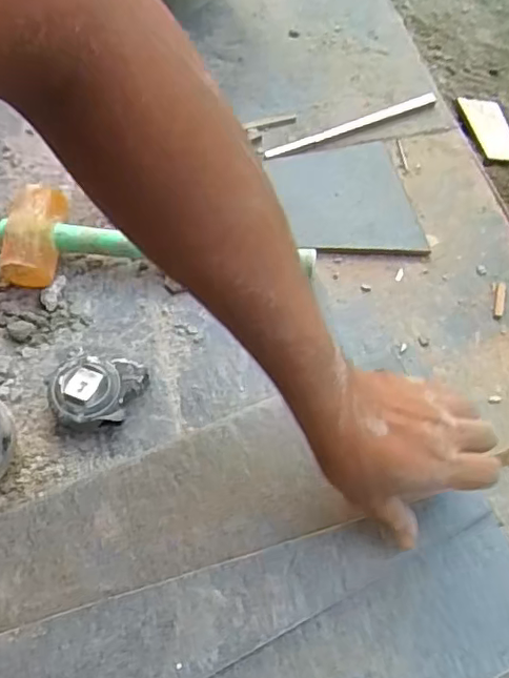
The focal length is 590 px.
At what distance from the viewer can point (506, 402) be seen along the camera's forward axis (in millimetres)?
559

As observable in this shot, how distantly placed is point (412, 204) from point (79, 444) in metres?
0.436

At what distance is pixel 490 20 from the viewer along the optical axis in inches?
35.21

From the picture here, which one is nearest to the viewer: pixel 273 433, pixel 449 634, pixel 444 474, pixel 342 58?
pixel 444 474

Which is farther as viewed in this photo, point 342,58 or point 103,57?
point 342,58

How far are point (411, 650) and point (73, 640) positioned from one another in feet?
0.729

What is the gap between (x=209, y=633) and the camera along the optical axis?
0.382 m

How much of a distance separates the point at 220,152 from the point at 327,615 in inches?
12.25

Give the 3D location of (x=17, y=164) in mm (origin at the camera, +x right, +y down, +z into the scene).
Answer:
(-271, -200, 688)

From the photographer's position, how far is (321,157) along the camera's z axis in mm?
689

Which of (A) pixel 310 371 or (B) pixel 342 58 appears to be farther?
(B) pixel 342 58

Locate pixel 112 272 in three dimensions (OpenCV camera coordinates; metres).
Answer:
(-0.148, -0.069, 0.619)

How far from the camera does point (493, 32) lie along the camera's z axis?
0.883 m

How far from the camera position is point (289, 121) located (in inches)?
28.36

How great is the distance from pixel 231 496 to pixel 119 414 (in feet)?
0.494

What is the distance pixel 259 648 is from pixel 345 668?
0.058 m

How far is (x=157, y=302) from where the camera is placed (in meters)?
0.603

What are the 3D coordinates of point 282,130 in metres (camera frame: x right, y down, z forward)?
(0.034, -0.249, 0.713)

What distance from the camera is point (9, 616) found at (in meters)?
0.394

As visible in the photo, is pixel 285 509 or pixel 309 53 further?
pixel 309 53

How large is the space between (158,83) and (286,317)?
12.3 cm

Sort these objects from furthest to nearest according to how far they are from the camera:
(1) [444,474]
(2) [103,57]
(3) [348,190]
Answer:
1. (3) [348,190]
2. (1) [444,474]
3. (2) [103,57]

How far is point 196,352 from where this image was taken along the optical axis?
1.899ft
